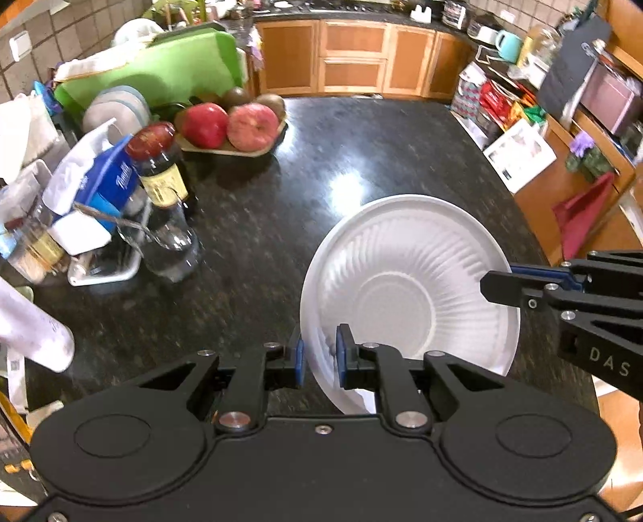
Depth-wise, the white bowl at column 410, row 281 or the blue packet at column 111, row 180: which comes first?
The white bowl, by the look of it.
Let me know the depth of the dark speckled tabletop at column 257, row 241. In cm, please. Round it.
Roughly 37 centimetres.
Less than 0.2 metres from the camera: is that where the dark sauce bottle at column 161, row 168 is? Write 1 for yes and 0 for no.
0
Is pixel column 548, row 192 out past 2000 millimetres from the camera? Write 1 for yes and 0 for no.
0
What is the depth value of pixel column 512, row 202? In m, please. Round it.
Estimated at 0.45 metres.
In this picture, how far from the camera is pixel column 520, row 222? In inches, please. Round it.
Estimated at 17 inches.
